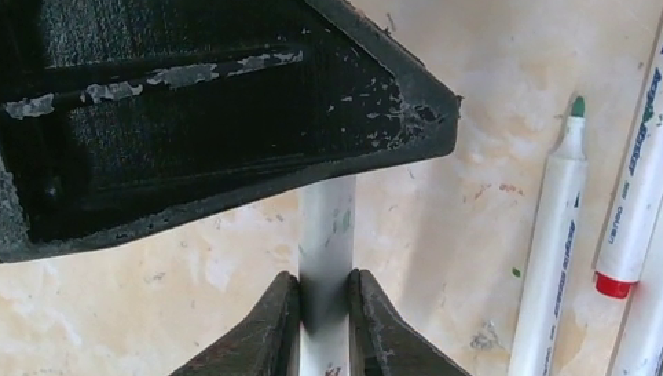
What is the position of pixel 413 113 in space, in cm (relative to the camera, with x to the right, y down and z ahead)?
(1.5, -1.4, 11.1)

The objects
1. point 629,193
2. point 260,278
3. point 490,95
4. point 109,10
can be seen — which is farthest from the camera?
point 260,278

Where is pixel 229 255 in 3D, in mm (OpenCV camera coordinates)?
(-42, 28, 245)

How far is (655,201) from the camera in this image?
0.589 ft

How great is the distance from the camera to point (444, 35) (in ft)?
0.681

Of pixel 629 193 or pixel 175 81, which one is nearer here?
pixel 175 81

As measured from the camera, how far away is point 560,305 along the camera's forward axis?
19.7 centimetres

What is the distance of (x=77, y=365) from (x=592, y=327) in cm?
22.6

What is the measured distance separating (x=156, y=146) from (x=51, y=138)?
1.6cm

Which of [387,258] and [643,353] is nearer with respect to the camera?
[643,353]

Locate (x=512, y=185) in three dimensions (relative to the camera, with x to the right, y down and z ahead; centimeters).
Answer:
(6.2, -0.1, 20.4)

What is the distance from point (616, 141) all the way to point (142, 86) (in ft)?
0.513

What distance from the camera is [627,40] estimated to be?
18.7 centimetres

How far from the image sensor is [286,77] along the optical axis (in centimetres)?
10.2

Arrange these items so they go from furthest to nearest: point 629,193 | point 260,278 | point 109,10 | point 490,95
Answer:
point 260,278
point 490,95
point 629,193
point 109,10

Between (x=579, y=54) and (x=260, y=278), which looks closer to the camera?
(x=579, y=54)

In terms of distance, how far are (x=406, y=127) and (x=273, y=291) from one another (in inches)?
1.74

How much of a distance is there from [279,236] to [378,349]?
0.480ft

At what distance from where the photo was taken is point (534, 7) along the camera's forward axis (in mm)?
196

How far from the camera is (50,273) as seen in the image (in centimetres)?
28.0

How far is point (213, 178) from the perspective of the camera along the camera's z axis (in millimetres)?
105

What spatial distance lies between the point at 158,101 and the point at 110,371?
214 millimetres

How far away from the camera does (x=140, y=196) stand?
101 mm
